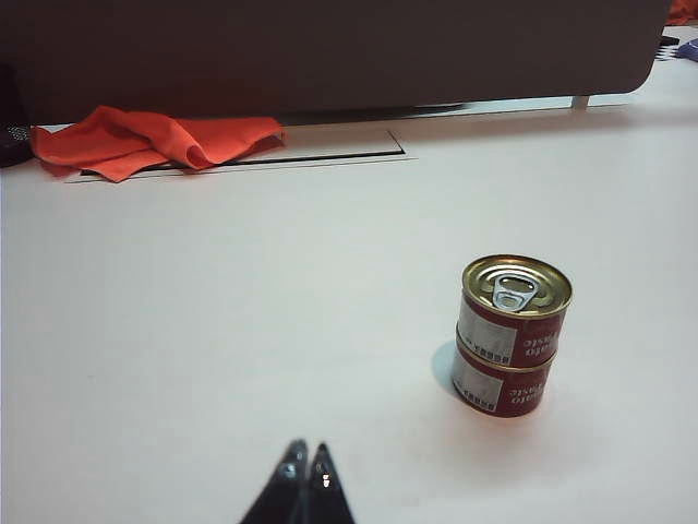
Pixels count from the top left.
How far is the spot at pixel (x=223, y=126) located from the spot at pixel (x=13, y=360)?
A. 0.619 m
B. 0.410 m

B

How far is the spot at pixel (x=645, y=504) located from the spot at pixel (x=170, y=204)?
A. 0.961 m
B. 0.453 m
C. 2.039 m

B

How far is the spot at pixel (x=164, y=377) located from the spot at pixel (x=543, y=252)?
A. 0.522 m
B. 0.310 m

B

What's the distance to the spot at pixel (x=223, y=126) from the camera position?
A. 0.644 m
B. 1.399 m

A

